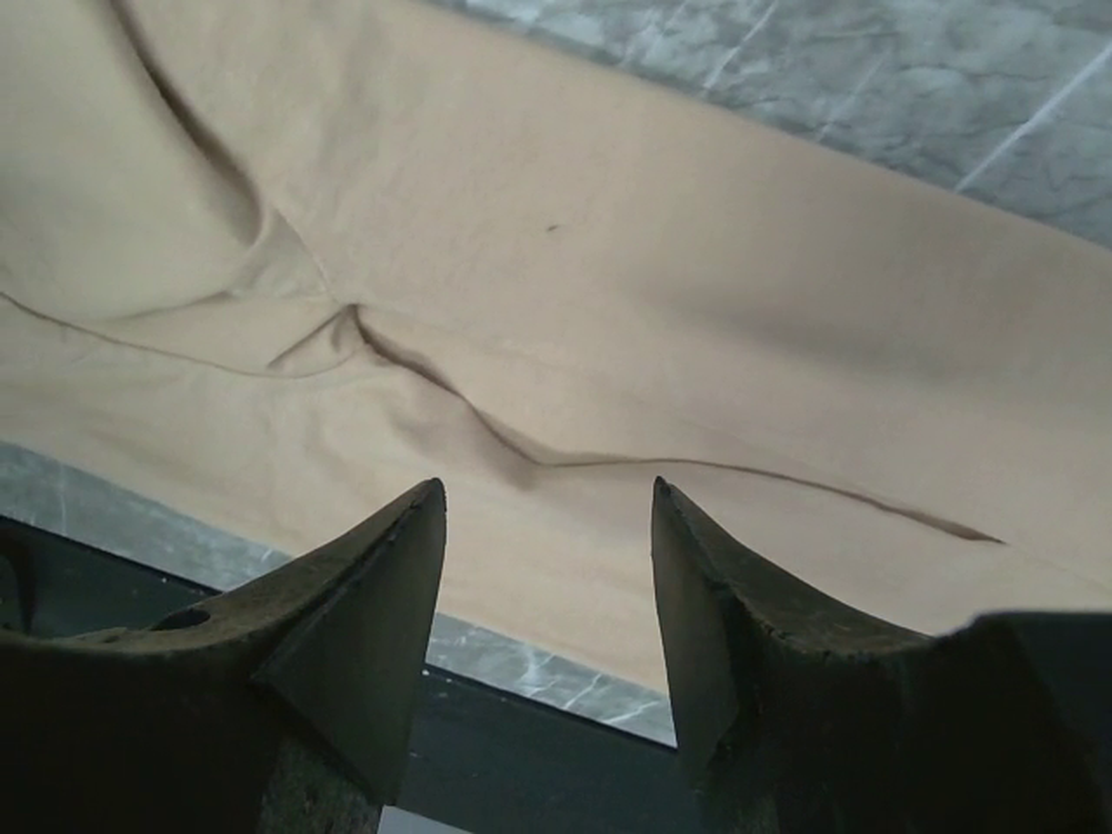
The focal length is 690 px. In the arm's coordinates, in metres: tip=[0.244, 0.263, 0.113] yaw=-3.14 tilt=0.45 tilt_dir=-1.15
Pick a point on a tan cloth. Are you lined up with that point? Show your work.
Tan cloth: pixel (449, 251)
Going straight down, the gripper lands at: (611, 341)
Gap right in the picture ≈ -0.054 m
Gap up in the picture ≈ 0.030 m
Picture right, in the arm's axes = (cos(yaw), sin(yaw)) = (cos(-3.14), sin(-3.14)) = (-1.000, -0.002)
Picture up, in the arm's axes = (-sin(yaw), cos(yaw)) = (0.002, -1.000)
Move = gap right × picture right + gap up × picture up = -0.054 × (-1.000, -0.002) + 0.030 × (0.002, -1.000) = (0.054, -0.030) m
Goal = tip + move = (0.244, 0.263) + (0.054, -0.030) = (0.298, 0.233) m
Distance to move = √(0.054² + (-0.030)²) = 0.062 m
Lined up (within 0.02 m)? 0.062 ≥ 0.02, so no
